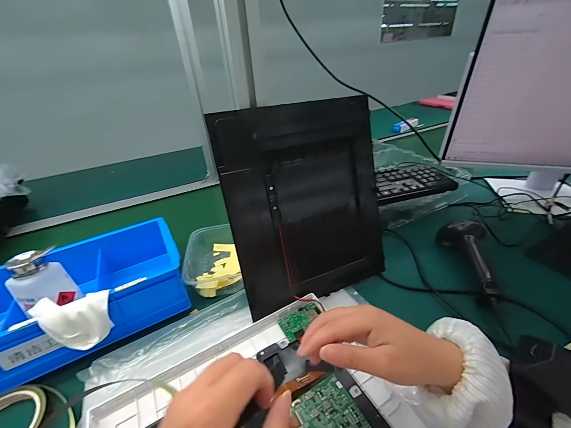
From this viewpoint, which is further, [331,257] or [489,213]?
[489,213]

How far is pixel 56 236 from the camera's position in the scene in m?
0.78

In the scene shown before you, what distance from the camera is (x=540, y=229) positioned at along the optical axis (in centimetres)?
55.0

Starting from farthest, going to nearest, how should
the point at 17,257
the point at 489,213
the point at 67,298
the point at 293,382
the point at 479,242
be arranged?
1. the point at 489,213
2. the point at 479,242
3. the point at 67,298
4. the point at 17,257
5. the point at 293,382

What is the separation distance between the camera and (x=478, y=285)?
416 mm

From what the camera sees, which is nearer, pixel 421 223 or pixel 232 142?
pixel 232 142

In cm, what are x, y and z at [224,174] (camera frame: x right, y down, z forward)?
(-7.8, -5.0, 34.3)

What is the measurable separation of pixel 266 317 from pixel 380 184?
383 mm

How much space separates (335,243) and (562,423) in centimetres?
28.4

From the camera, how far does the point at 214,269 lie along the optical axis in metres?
0.51

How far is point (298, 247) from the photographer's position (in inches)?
15.87

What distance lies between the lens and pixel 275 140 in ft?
1.20

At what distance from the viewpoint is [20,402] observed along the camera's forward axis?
1.178ft

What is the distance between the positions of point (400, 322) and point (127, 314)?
364 mm

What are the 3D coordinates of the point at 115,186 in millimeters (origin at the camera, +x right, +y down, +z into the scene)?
(-644, -105, 1029)

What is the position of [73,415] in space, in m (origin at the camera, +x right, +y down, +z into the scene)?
(-0.249, 0.236, 0.320)

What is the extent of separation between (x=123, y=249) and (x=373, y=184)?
49.0cm

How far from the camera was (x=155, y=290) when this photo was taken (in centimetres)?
40.2

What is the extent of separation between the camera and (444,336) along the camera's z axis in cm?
25.0

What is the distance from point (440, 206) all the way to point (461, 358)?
513 mm

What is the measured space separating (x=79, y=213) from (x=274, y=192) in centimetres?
74.8

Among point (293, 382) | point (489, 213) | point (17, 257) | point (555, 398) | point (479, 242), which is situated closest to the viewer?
point (555, 398)

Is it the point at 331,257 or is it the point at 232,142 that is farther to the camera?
the point at 331,257
